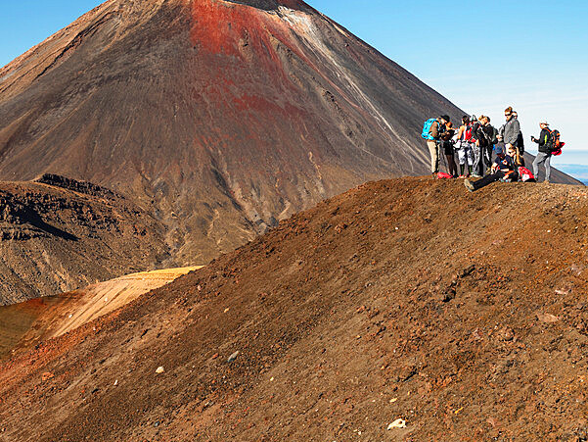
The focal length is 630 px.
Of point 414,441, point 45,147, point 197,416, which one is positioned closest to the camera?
point 414,441

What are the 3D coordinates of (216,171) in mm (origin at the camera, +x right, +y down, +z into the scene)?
(-9011, -5849, 72858)

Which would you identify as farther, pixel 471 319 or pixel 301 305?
pixel 301 305

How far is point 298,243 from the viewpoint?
56.0 ft

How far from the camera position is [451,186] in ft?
48.9

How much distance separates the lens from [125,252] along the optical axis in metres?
55.4

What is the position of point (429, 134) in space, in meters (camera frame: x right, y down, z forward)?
(3.33, -2.13, 15.29)

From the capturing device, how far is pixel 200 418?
37.9 feet

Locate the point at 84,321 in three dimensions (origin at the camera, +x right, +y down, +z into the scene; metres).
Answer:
(-8.63, 4.14, 26.10)

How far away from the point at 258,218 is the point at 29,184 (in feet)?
74.6

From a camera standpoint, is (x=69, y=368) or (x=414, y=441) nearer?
(x=414, y=441)

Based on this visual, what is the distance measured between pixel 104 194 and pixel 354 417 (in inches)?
2317

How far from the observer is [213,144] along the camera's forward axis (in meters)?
76.3

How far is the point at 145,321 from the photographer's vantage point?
1805cm

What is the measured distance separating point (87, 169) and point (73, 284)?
24234mm

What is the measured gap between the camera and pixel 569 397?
7.29 meters

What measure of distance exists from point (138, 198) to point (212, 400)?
185 feet

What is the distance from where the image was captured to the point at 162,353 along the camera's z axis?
15.3m

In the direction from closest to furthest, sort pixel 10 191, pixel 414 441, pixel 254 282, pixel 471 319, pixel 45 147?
1. pixel 414 441
2. pixel 471 319
3. pixel 254 282
4. pixel 10 191
5. pixel 45 147

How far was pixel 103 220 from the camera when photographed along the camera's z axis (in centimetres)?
5824

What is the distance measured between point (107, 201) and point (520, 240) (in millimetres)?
56151

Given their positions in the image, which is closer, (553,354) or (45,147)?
(553,354)

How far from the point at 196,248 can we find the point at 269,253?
42180 mm
